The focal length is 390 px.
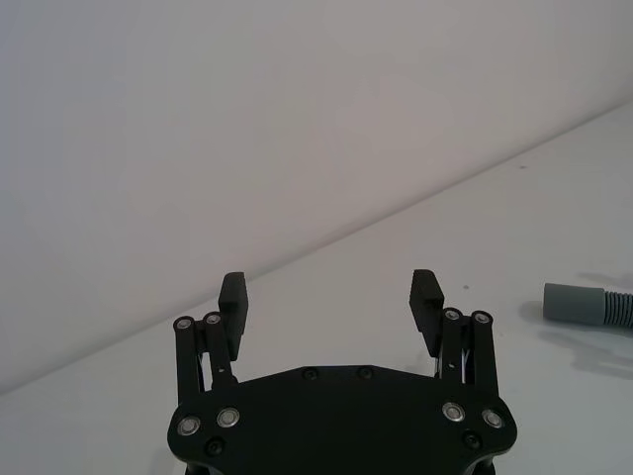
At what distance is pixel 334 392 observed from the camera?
9.9cm

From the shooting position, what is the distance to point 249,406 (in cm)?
9.7

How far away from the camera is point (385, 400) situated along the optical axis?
0.10m

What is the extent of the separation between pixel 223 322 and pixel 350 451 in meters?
0.08

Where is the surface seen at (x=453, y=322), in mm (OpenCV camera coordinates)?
(49, 30, 139)

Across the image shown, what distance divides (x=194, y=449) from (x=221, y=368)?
3.6 cm

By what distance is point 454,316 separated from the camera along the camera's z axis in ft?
0.47

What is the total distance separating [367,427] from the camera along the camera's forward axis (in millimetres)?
90

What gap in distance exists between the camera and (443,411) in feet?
0.31

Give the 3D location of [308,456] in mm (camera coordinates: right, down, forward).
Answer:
(-2, 47, 84)

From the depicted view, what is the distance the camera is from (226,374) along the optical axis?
119mm

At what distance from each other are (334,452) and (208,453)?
0.03 metres

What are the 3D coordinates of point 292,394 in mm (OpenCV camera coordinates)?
(-6, 40, 99)

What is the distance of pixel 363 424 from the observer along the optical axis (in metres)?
0.09

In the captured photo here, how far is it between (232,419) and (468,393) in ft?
0.20

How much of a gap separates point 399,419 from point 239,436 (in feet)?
0.12

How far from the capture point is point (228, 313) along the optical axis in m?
0.15
